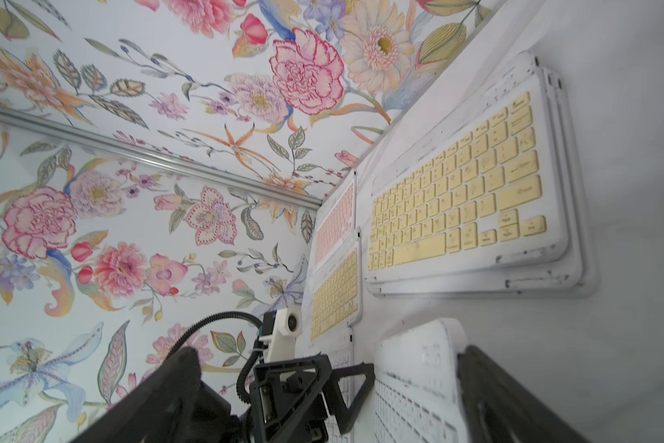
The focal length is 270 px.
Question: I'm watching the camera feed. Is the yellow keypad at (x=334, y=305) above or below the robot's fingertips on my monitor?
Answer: Above.

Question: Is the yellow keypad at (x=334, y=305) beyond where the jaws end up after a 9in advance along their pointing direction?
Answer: Yes.

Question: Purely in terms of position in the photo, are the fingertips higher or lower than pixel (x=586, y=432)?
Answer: Higher.

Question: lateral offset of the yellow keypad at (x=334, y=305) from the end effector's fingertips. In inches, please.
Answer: 0.4in right.

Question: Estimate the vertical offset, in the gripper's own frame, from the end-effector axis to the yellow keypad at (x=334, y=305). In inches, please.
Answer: 10.8in down.

